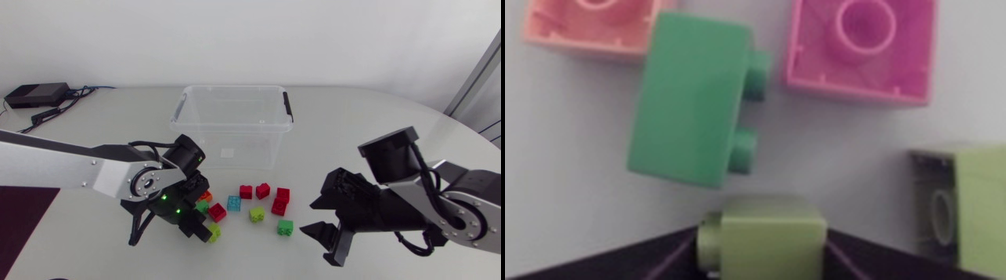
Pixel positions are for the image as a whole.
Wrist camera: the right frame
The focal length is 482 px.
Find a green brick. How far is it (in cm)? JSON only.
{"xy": [697, 98], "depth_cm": 8.9}
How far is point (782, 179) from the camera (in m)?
0.119
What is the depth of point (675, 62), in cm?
9.0
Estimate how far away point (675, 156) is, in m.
0.089
